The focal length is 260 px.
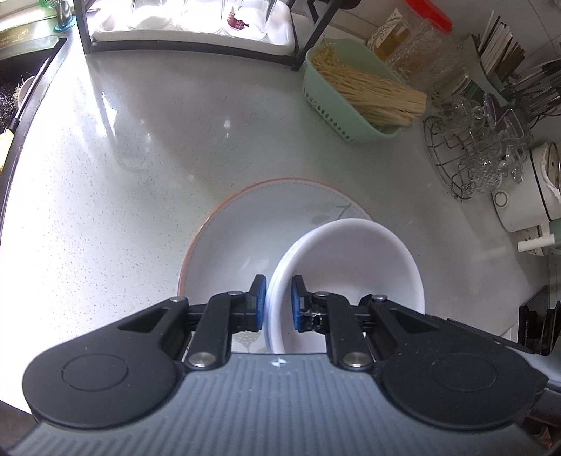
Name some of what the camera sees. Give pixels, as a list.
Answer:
- sink [17, 81]
- white pot [533, 189]
- top plate [238, 231]

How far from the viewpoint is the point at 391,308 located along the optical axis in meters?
0.089

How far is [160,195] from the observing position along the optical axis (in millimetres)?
219

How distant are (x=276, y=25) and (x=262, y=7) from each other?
48 mm

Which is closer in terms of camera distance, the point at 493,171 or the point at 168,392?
the point at 168,392

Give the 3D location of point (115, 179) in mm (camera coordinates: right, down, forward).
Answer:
(-150, -37, 205)

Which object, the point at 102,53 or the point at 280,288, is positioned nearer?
the point at 280,288

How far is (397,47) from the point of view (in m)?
0.296

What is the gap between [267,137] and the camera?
0.895 ft

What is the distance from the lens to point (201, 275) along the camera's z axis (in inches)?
7.18

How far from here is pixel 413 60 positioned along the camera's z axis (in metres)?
0.292

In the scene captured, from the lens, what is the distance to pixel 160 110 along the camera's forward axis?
9.31 inches

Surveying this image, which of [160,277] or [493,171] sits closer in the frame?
[160,277]

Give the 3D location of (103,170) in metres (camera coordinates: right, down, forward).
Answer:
(-0.164, -0.046, 0.202)

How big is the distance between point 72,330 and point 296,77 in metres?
0.380

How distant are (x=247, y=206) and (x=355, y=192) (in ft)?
0.493

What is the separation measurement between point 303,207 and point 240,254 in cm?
6.7

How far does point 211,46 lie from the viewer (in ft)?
0.872
